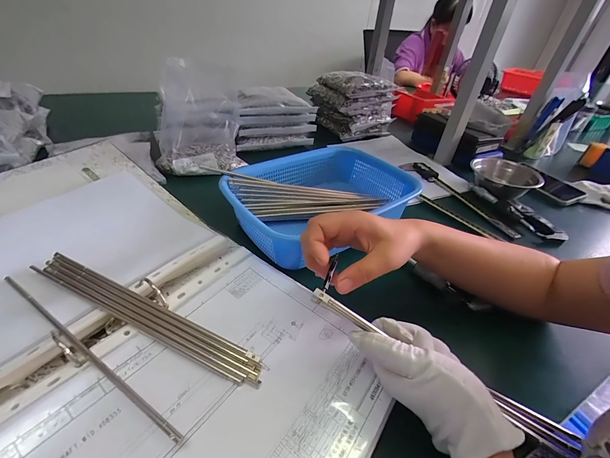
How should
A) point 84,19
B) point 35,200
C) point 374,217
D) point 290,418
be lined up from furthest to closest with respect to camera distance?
point 84,19, point 35,200, point 374,217, point 290,418

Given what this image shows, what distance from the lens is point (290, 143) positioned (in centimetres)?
68.8

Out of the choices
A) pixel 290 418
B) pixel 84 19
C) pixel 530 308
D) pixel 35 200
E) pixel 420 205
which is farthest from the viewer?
pixel 84 19

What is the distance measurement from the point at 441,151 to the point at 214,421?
0.717 m

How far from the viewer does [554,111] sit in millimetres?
690

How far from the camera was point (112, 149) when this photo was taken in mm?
504

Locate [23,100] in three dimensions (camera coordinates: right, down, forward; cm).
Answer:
(-56.3, -25.5, 56.8)

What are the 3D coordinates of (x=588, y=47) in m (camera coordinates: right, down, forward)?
(1.615, -1.031, 1.620)

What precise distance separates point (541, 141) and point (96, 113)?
1297 millimetres

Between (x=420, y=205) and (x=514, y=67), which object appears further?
(x=514, y=67)

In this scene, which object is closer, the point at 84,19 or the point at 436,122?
the point at 436,122

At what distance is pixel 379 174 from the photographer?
1.709 ft

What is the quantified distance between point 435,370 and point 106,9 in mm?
1817

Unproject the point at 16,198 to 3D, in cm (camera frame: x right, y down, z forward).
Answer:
(-41.2, -4.4, 40.6)

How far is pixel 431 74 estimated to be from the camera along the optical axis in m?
0.946

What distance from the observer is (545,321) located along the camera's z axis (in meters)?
0.323

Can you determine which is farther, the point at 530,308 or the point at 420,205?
the point at 420,205

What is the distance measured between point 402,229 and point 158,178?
1.458 ft

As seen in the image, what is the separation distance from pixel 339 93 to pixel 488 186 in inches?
16.54

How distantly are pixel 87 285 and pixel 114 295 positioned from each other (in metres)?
0.034

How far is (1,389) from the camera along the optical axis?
228 millimetres

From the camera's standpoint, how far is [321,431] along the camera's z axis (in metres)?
0.221

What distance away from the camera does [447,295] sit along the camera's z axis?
365 mm
